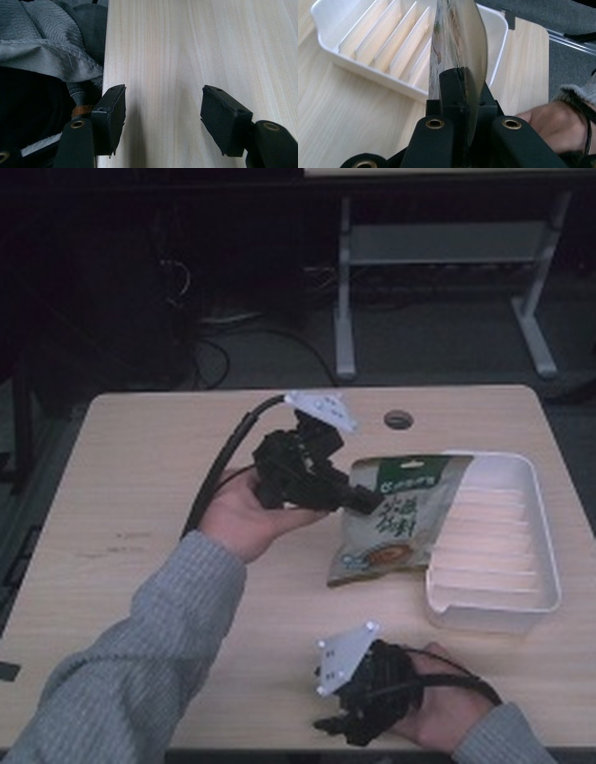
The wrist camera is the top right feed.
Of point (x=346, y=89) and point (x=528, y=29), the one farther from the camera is point (x=528, y=29).
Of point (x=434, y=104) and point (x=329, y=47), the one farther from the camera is point (x=329, y=47).
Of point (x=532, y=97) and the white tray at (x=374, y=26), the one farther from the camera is point (x=532, y=97).
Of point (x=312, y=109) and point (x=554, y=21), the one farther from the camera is point (x=554, y=21).
